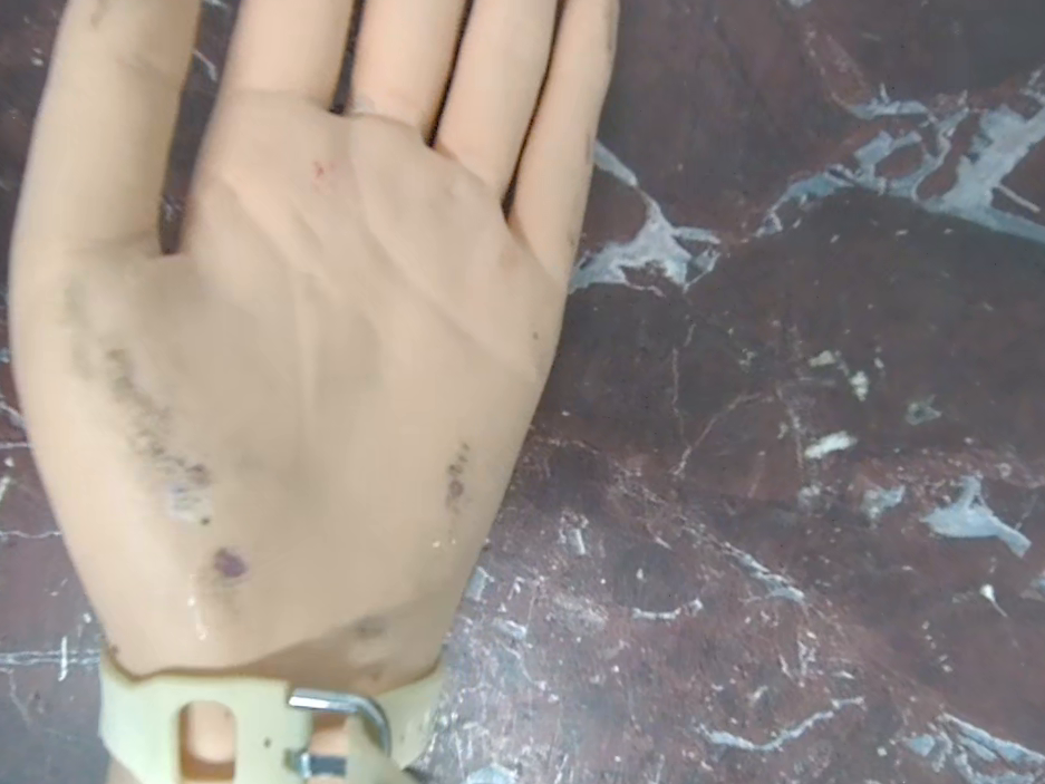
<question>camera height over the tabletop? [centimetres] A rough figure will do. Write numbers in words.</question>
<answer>sixteen centimetres</answer>
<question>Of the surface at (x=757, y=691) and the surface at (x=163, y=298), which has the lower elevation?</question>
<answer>the surface at (x=757, y=691)</answer>
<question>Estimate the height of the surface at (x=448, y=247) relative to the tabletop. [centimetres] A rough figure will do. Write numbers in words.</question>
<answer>three centimetres</answer>
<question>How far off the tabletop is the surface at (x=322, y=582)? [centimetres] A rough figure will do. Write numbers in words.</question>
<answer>four centimetres</answer>
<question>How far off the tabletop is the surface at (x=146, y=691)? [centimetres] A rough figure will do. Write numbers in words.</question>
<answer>five centimetres</answer>
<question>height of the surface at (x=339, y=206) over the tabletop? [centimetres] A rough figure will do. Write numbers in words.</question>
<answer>three centimetres</answer>
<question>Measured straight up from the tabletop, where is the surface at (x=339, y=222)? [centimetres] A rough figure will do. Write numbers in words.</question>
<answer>three centimetres</answer>
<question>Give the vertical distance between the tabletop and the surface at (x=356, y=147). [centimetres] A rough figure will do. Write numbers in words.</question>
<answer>three centimetres</answer>
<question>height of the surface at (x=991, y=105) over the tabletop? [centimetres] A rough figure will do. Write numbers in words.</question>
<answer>zero centimetres</answer>
